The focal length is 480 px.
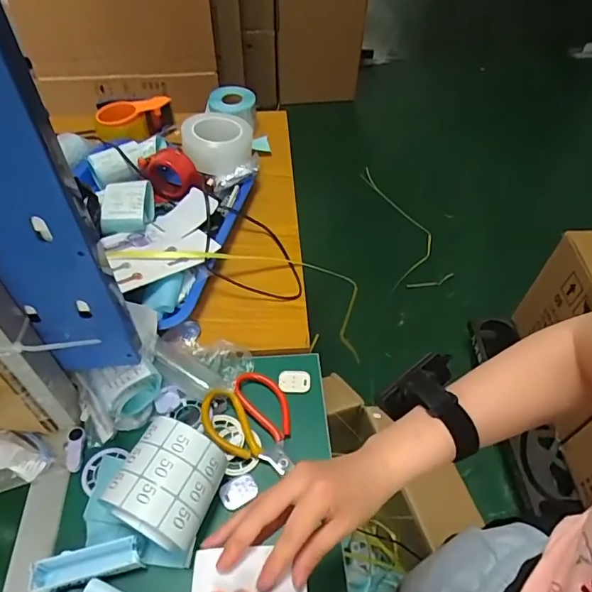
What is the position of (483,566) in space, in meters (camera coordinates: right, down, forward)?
(0.151, 0.219, 0.391)

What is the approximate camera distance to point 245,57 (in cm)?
209.6

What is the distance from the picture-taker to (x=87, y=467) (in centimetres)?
54.8

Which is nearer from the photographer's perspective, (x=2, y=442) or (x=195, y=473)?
(x=195, y=473)

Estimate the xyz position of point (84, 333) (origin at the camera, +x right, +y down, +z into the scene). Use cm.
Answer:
(-22.3, 3.9, 50.9)

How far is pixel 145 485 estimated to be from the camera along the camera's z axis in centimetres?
45.9

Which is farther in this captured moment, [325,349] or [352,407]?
[325,349]

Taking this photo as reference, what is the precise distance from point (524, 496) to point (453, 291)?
0.73m

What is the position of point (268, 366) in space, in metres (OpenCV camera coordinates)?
(-0.036, 0.093, 0.636)

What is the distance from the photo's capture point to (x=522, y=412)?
0.39 meters

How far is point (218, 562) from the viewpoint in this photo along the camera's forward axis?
33.2 centimetres

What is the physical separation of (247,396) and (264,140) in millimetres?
531

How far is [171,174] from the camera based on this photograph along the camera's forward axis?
0.82 metres

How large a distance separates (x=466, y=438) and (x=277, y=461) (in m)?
0.24

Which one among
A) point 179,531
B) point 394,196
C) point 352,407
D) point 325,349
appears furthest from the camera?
point 394,196

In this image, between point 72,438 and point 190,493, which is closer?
point 190,493

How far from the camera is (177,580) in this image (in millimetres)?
488

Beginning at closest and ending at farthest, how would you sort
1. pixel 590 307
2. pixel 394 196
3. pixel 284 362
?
1. pixel 284 362
2. pixel 590 307
3. pixel 394 196

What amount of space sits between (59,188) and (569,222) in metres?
2.45

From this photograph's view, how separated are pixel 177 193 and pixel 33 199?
438mm

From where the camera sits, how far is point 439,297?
172.8 cm

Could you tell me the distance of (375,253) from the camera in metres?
1.75

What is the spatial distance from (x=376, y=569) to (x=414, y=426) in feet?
2.28
